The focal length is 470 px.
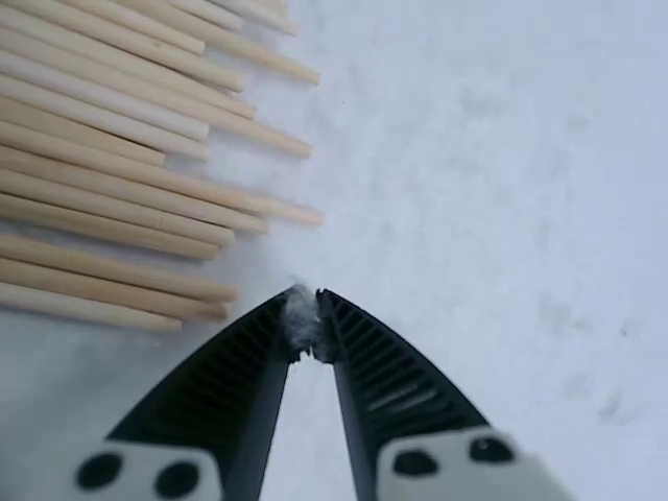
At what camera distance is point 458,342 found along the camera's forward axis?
16.7 centimetres

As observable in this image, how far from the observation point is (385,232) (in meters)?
0.159

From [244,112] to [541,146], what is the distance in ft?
0.375

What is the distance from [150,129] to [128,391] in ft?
0.240

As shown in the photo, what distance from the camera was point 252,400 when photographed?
0.095 m

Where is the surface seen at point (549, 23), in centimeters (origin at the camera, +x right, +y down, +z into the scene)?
(8.2, -9.1, 18.9)

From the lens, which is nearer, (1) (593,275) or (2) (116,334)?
(2) (116,334)

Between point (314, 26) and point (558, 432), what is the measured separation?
0.171 metres

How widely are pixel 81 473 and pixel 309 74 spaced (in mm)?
126

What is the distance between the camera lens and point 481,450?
7.7 centimetres

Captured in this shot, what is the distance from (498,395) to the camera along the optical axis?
0.171 meters

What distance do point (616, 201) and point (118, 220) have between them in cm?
18.8

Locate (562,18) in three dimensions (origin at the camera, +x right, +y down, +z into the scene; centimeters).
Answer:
(8.9, -9.5, 19.2)

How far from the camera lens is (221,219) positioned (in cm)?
13.7

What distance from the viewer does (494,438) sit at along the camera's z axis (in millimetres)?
79

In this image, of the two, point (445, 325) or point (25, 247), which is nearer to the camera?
point (25, 247)

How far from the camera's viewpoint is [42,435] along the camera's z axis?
123 millimetres

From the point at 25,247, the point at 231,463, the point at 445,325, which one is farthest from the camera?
the point at 445,325

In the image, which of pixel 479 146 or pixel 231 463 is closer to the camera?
pixel 231 463

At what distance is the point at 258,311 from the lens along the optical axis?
12.2cm

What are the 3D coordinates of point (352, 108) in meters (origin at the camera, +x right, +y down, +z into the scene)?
(0.003, -0.048, 0.158)

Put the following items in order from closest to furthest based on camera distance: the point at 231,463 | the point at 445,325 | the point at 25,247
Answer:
the point at 231,463
the point at 25,247
the point at 445,325
